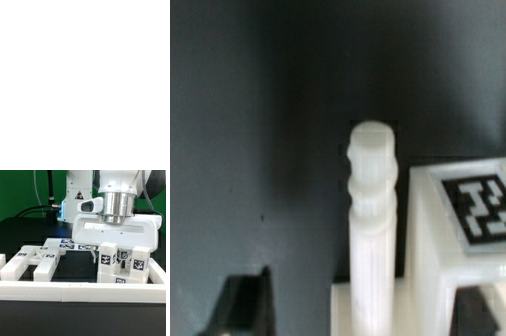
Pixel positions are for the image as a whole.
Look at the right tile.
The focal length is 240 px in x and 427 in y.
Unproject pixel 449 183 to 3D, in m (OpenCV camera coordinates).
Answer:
(0.037, 0.004, 0.081)

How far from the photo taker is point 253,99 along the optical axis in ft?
0.258

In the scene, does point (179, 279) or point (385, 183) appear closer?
point (385, 183)

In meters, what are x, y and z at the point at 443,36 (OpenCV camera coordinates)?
(0.033, -0.023, 0.075)

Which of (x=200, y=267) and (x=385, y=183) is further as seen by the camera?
(x=200, y=267)

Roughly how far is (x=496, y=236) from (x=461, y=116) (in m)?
0.026

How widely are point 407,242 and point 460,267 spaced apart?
32mm

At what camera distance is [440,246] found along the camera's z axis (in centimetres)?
6.6

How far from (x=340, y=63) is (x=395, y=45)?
1.8cm

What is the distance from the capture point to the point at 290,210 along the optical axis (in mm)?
91

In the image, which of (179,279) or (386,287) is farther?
(179,279)

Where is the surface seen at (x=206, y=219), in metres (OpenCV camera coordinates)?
(-0.051, 0.012, 0.090)

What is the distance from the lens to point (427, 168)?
3.38 inches

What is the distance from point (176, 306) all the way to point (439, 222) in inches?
4.24

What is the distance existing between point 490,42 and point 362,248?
0.055 metres

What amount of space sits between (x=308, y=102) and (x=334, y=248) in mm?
36

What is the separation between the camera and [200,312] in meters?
0.103

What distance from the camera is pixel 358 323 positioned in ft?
0.264

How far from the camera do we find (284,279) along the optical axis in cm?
10.0

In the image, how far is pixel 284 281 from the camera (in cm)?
10.0

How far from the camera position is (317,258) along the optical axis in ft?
0.319
